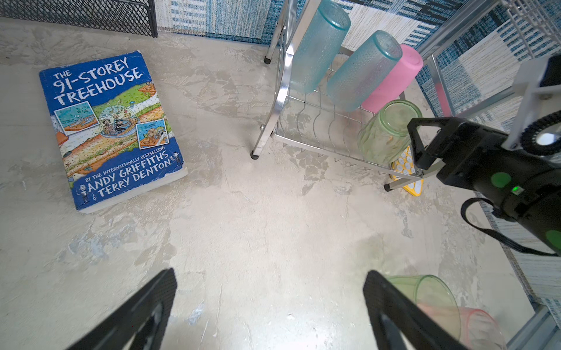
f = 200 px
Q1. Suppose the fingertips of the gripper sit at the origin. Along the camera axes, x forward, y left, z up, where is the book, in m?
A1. (0.173, 0.210, 0.097)

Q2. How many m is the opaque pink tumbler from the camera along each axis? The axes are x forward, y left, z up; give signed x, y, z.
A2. (0.339, -0.241, 0.165)

